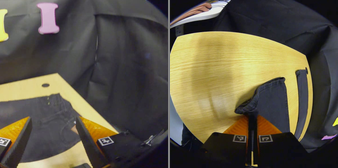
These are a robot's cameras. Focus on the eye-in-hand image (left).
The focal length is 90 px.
The z-distance from the camera to the waist seen at (56, 112) is 0.321 metres.
The range from the camera to the surface at (109, 57) is 0.740 metres.
Along the camera's viewing axis, the surface at (1, 49) is 0.334 metres out.
The image puts the surface at (45, 54) at a depth of 0.551 metres.
Looking through the camera, the surface at (106, 88) is about 0.923 metres away.
Comparing the surface at (88, 109) with the surface at (48, 65), the object at greater depth is the surface at (48, 65).
